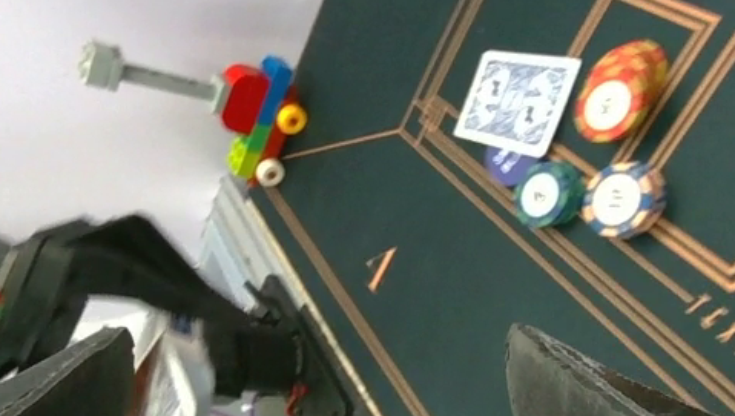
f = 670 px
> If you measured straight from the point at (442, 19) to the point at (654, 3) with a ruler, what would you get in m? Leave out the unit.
0.184
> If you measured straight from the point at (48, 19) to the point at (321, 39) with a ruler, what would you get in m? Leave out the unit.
0.275
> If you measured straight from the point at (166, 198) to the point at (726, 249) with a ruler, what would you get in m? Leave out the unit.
0.648
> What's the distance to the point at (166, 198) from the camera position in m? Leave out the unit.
0.823
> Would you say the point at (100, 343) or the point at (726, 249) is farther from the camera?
point at (726, 249)
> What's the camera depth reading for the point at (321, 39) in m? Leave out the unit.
0.697
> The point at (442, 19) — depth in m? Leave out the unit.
0.542
